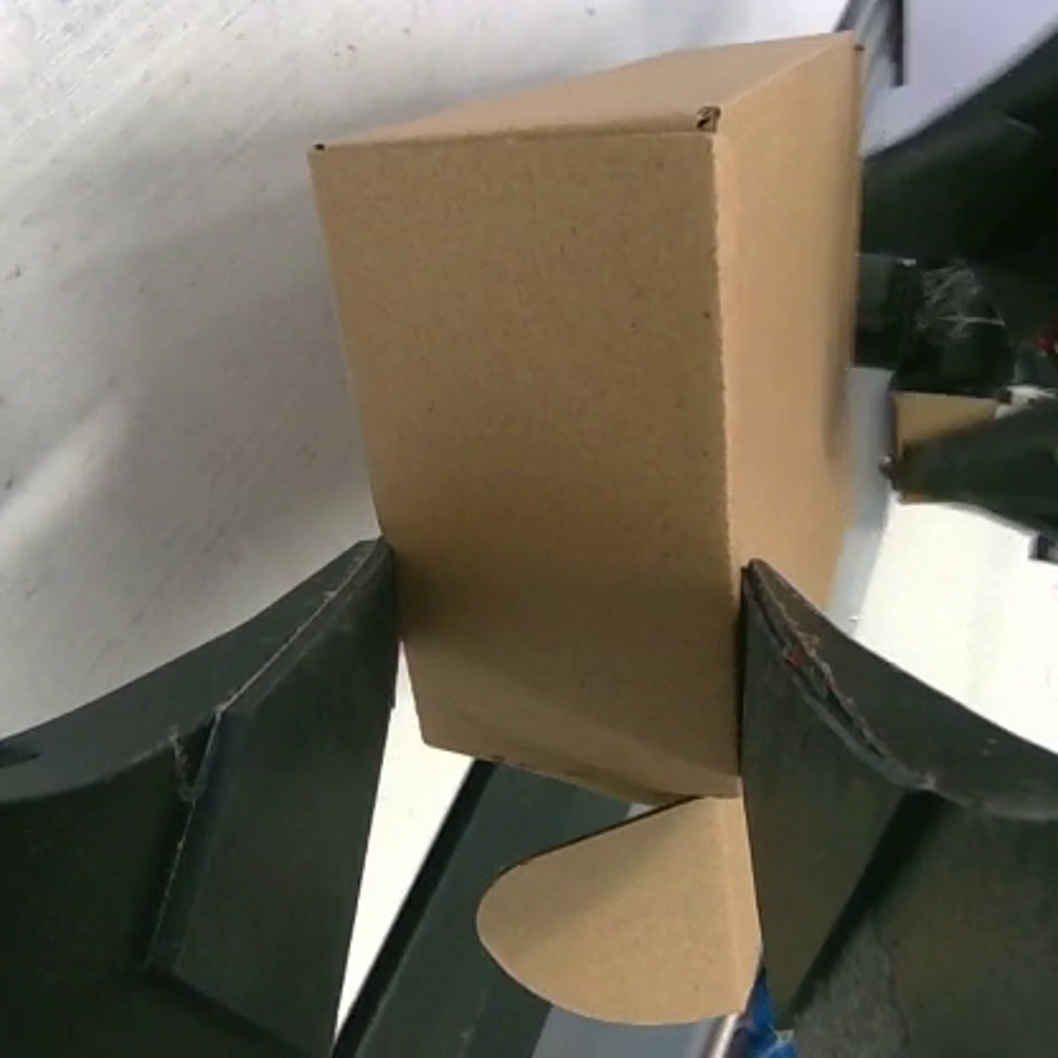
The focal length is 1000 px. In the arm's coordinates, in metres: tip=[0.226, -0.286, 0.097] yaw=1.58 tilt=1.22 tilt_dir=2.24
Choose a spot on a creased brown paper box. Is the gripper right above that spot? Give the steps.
Creased brown paper box: pixel (592, 272)
Going straight down, the gripper lands at: (159, 496)
Gap right in the image ≈ -0.020 m (measured in the arm's xy plane; from this camera angle, the point appears right of the landing spot)
Gap up in the image ≈ 0.047 m
Image right, in the arm's axes = (cos(yaw), sin(yaw)) = (cos(1.58), sin(1.58)) = (-0.009, 1.000)
Image up, in the arm's axes = (-sin(yaw), cos(yaw)) = (-1.000, -0.009)
Move = gap right × image right + gap up × image up = -0.020 × (-0.009, 1.000) + 0.047 × (-1.000, -0.009) = (-0.047, -0.020) m
Target = tip + move = (0.226, -0.286) + (-0.047, -0.020) = (0.179, -0.306) m
Length of the move = √((-0.047)² + (-0.020)²) = 0.051 m
Lined up (within 0.02 m)? 0.051 ≥ 0.02, so no
